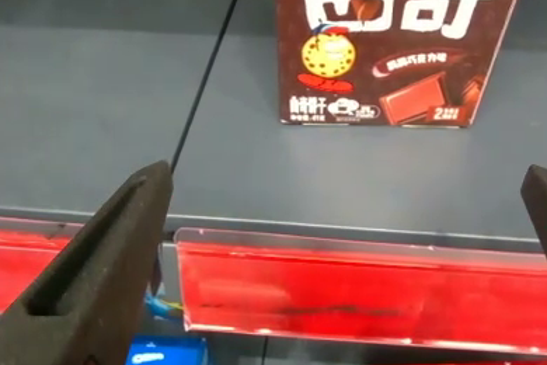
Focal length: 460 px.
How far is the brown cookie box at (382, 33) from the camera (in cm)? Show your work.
Physical span ≈ 9.1 cm
Endpoints: (278, 33), (505, 33)
Span in the image = 505 - 278 = 227 px
Distance = focal length × physical span / span in the image = 460 × 9.1 / 227 = 18.4 cm
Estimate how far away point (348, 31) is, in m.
0.186
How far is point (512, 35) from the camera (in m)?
0.272
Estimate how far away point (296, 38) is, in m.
0.189
